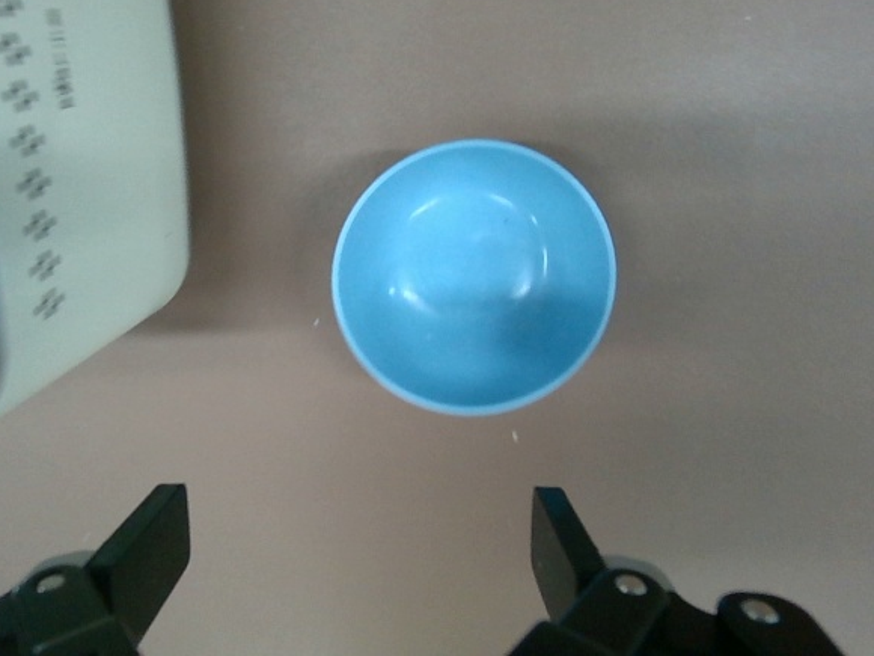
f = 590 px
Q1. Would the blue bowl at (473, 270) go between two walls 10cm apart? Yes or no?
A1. No

